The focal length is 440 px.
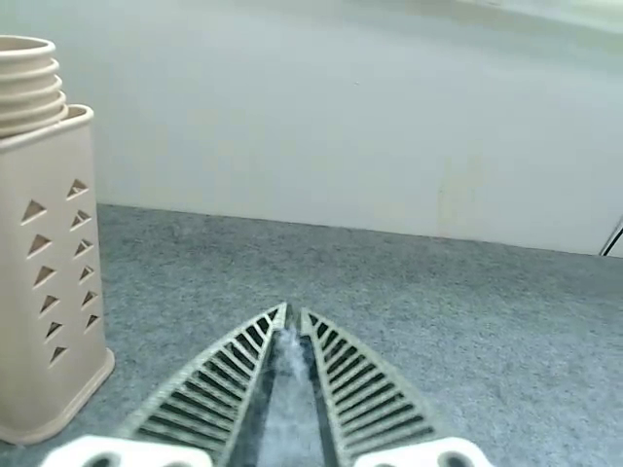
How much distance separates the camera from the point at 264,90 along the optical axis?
0.423 metres

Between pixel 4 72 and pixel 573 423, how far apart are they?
35.8 cm

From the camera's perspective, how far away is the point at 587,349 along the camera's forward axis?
1.189 ft

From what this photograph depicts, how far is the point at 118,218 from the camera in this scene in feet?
1.433

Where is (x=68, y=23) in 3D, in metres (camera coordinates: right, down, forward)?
(-0.222, -0.184, 0.383)

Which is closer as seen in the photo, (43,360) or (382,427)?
(382,427)

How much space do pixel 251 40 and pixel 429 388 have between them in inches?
12.99

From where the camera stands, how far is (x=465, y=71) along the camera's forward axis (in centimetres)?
42.8

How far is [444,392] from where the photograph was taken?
296 mm

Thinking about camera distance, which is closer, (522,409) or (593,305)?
(522,409)

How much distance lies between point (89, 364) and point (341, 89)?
31.7 centimetres

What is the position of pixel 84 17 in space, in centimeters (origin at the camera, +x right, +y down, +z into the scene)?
(-20.8, -18.8, 38.2)

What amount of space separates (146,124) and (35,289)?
274 millimetres

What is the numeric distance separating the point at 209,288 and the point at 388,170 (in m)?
0.227

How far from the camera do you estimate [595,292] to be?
45.1 centimetres

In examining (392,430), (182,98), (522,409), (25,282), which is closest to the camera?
(392,430)

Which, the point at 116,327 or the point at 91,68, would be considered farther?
the point at 91,68

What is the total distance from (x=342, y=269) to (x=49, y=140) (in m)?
0.279

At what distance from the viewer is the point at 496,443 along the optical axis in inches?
10.48

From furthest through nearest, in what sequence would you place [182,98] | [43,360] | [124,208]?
[124,208], [182,98], [43,360]

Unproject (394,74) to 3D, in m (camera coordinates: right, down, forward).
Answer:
(0.070, -0.154, 0.425)

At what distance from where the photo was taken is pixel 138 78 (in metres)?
0.409

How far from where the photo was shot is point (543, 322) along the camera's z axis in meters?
0.388
